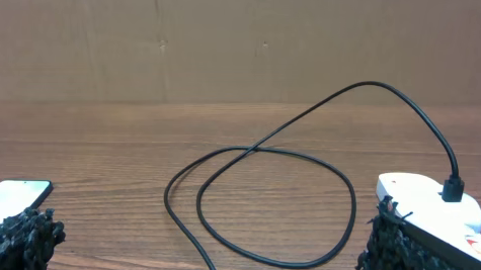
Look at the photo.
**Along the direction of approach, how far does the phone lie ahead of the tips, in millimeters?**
252

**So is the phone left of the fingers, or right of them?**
left

